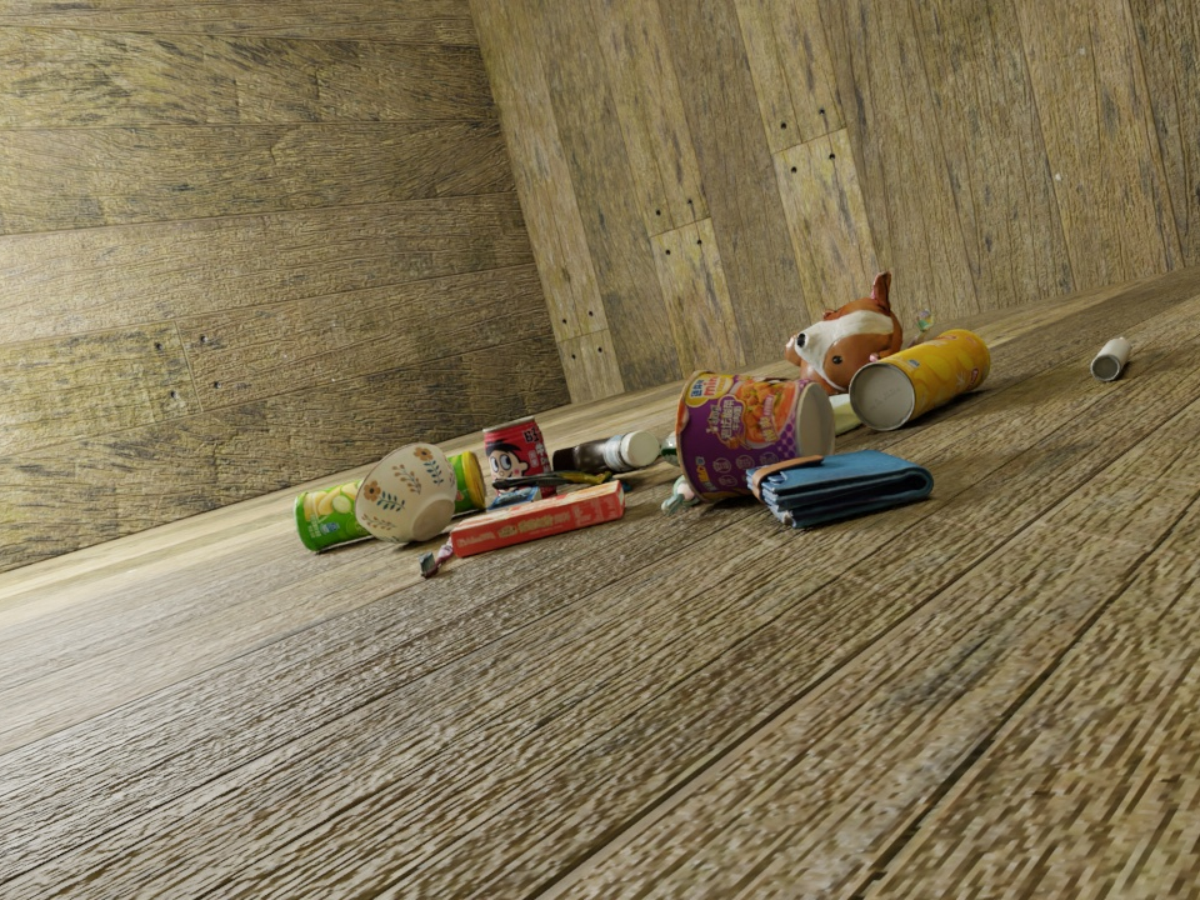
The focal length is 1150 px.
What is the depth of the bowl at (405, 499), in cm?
118.9
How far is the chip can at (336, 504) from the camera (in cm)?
134.5
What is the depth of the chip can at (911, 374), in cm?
119.2
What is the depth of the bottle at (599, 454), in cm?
123.3
